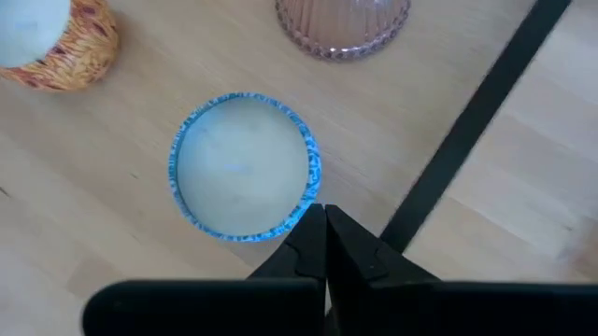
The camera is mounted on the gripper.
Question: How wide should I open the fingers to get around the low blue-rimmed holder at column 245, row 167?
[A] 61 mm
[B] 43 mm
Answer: A

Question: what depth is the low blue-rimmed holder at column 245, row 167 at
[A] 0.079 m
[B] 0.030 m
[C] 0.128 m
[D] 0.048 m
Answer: C

